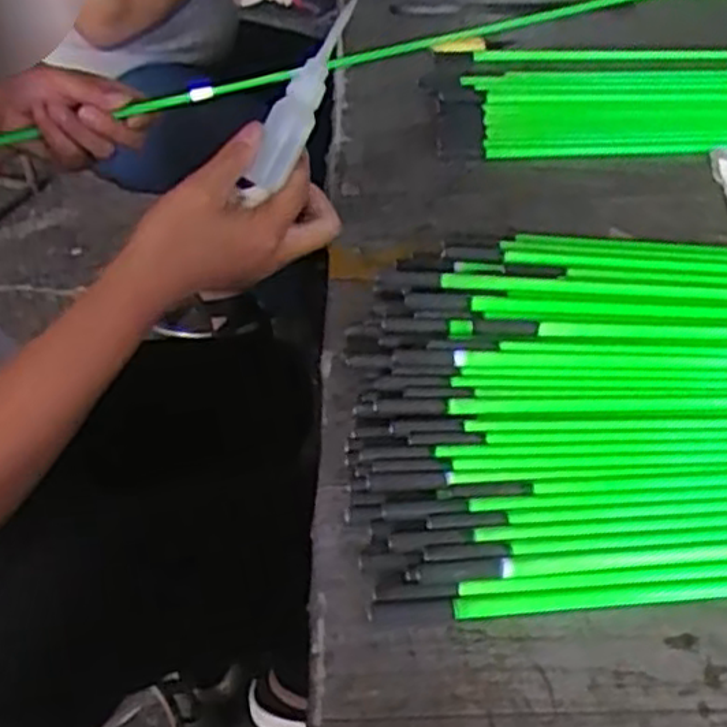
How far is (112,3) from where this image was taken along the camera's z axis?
1227mm

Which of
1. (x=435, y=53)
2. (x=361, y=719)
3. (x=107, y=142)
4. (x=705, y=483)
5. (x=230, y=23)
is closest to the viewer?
(x=361, y=719)

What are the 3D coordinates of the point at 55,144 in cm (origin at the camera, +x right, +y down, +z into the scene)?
(-23.8, -16.9, 69.2)

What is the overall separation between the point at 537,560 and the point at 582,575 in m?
0.021

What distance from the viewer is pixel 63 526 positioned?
705 mm

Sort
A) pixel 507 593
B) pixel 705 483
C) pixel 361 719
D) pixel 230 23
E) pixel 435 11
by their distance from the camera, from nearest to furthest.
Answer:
1. pixel 361 719
2. pixel 507 593
3. pixel 705 483
4. pixel 435 11
5. pixel 230 23

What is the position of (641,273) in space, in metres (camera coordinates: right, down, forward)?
(0.172, -0.055, 0.530)

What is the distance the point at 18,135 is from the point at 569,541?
0.529m

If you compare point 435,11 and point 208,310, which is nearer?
point 435,11

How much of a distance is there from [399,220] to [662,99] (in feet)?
0.990

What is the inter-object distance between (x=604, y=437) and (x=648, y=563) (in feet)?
0.242

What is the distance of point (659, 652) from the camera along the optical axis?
1.175ft

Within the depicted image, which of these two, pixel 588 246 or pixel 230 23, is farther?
pixel 230 23

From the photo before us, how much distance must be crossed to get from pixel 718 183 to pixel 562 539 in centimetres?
39.6

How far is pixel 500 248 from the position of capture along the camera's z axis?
1.860 ft

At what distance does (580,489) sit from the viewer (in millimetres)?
410

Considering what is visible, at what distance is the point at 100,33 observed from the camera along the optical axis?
47.27 inches

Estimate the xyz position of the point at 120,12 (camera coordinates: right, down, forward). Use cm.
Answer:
(-33.0, -47.7, 122.3)

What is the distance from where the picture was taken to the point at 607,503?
0.403m

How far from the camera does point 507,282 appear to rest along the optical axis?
52.6 cm

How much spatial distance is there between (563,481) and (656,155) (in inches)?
15.75

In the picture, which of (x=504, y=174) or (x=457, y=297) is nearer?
(x=457, y=297)

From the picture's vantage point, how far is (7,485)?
0.497 m
